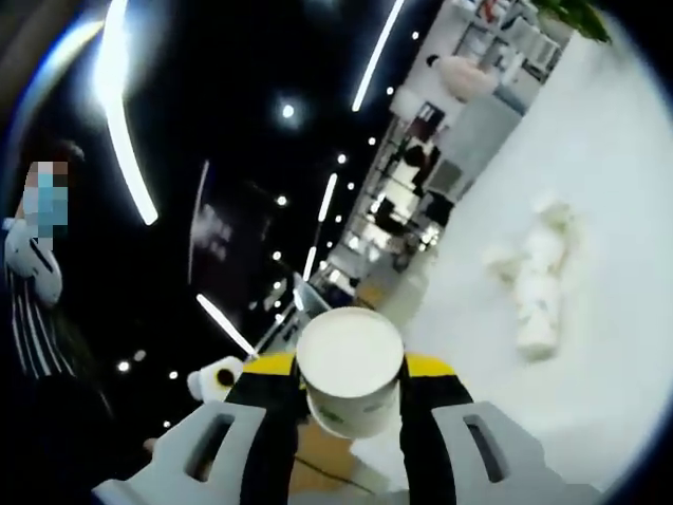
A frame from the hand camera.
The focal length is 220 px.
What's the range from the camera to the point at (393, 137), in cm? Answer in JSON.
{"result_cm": 485.2}
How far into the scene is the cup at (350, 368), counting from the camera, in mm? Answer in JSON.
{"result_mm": 91}
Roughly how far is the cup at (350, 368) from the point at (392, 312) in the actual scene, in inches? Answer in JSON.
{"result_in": 170.7}
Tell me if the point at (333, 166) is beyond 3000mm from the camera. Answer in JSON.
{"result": true}
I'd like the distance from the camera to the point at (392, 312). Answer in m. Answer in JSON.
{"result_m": 4.143}
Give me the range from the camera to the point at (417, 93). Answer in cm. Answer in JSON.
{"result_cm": 366.9}
